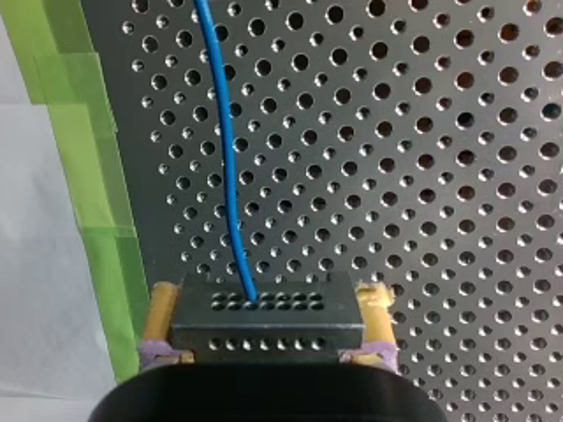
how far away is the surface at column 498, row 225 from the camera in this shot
The surface at column 498, row 225 sits about 11.9 in away.
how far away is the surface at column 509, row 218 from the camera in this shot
The surface at column 509, row 218 sits about 11.8 in away.
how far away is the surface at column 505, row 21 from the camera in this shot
The surface at column 505, row 21 sits about 10.1 in away.
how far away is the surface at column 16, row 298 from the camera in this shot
The surface at column 16, row 298 sits about 15.4 in away.
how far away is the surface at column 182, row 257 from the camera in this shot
The surface at column 182, row 257 sits about 13.4 in away.
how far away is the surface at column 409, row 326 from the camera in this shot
The surface at column 409, row 326 sits about 13.1 in away.
